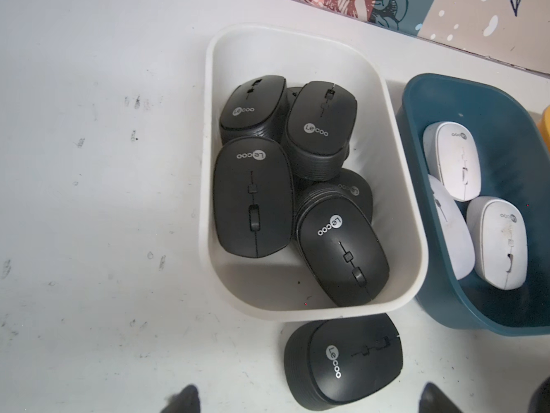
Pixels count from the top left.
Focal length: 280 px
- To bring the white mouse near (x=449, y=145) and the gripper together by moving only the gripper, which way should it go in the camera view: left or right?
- right
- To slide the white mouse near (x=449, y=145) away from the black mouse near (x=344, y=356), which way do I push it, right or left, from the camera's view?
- right
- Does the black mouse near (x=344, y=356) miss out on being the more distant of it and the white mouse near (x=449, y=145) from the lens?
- yes
